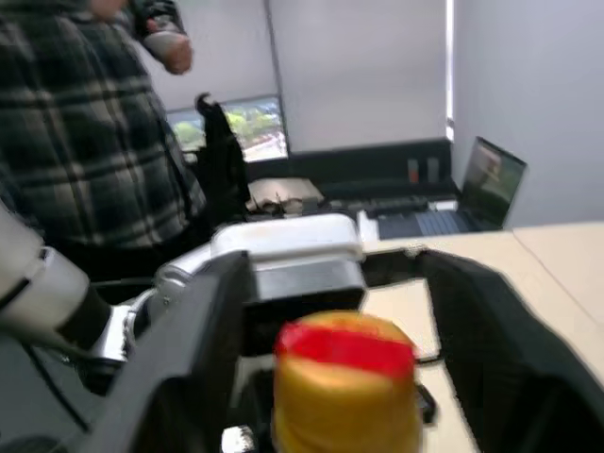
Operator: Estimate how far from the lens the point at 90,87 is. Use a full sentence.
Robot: The camera is separated from the point at 90,87 by 24.9 in.
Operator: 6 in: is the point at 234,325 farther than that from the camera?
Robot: nope
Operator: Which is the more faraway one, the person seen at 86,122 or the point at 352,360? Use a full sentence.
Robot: Of the person seen at 86,122 and the point at 352,360, the one farther from the camera is the person seen at 86,122.
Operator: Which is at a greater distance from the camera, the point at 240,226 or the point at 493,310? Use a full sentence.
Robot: Of the point at 240,226 and the point at 493,310, the one farther from the camera is the point at 240,226.
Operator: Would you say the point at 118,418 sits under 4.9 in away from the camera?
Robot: yep
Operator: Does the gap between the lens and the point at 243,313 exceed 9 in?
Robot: nope
